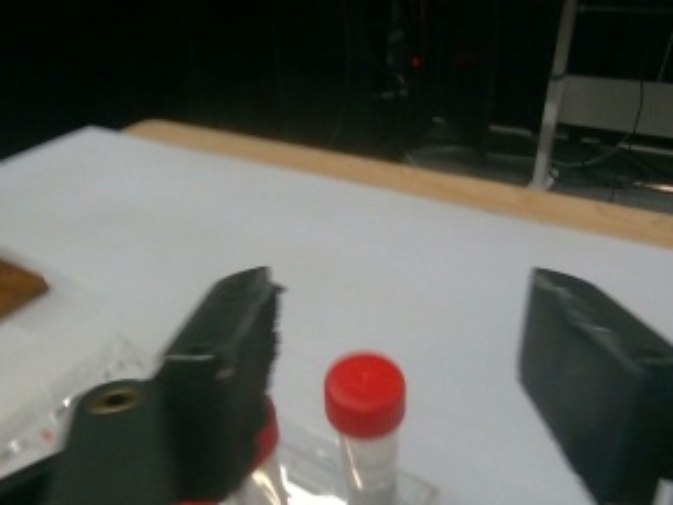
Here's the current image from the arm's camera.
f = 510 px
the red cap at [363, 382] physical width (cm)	1.9
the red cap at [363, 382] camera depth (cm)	12.9
